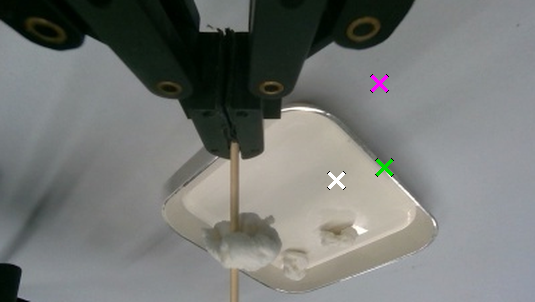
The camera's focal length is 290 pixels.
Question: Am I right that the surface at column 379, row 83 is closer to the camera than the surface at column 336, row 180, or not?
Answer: Yes

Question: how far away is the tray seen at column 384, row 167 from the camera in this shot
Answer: 16.2 cm

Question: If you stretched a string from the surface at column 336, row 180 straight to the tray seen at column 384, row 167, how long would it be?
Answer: 3.8 cm

